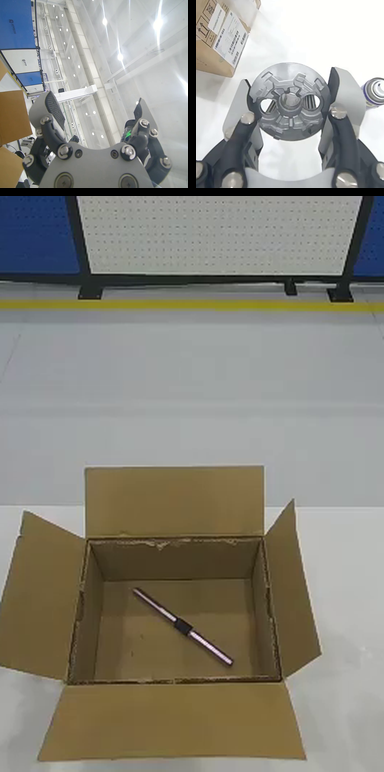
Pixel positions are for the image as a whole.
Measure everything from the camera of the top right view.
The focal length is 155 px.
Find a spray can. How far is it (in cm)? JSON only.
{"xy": [377, 92], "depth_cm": 23.2}
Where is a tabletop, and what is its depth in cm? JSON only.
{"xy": [320, 16], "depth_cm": 39.5}
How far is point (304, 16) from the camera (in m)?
0.399
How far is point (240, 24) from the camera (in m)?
0.361
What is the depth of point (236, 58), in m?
0.371
